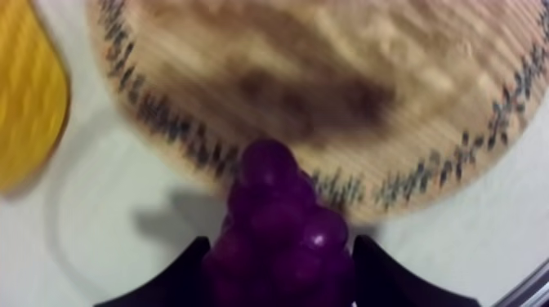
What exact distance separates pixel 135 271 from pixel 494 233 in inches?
12.71

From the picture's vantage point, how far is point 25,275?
1.121 feet

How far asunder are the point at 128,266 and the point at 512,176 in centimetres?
34.6

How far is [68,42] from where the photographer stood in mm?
206

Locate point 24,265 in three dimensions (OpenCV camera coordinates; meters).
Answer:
(-0.366, 0.161, 0.334)

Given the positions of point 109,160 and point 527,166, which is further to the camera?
point 109,160

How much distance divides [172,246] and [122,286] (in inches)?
4.15

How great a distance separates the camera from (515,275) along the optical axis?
19.7 cm

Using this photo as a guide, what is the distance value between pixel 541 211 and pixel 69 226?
44.7 cm

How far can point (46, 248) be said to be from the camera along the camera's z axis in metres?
0.30

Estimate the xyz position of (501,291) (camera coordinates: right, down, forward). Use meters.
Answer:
(0.197, 0.118, 0.203)

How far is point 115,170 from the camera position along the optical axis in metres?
0.24

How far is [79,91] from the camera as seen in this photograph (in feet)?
0.72

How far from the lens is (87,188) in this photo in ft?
0.84

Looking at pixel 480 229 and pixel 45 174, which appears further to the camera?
pixel 45 174

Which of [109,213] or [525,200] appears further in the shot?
[109,213]

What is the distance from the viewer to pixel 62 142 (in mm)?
240
